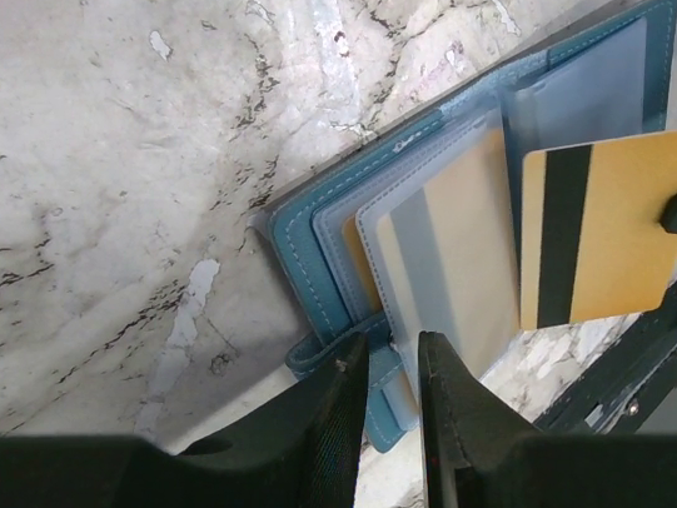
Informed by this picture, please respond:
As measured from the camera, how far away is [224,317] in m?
0.137

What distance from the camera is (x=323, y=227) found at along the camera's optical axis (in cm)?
13.2

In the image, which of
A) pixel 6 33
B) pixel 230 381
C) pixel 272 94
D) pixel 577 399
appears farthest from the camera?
pixel 577 399

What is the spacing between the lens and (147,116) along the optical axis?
11.1 centimetres

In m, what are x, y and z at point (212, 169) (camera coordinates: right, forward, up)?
(-0.026, 0.122, 0.018)

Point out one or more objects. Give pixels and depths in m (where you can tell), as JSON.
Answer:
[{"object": "card holder", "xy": [297, 238], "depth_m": 0.131}, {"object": "tabletop", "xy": [71, 157], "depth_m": 0.106}, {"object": "empty clear sleeve", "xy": [585, 83]}]

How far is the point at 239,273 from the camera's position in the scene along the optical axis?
135 millimetres

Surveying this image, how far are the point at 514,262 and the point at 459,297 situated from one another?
30 mm

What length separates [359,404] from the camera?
0.127 meters

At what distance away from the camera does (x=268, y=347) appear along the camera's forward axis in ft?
0.485

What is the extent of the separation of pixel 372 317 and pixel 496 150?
60mm

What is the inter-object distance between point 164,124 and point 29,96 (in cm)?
2.2

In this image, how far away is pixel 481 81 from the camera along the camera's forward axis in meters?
0.151

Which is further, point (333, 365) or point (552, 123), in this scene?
point (552, 123)

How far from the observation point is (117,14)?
10.2 cm

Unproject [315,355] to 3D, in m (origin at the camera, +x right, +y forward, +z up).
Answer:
(-0.006, 0.148, -0.028)

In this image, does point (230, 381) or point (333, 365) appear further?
point (230, 381)

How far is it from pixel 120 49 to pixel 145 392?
0.074 m
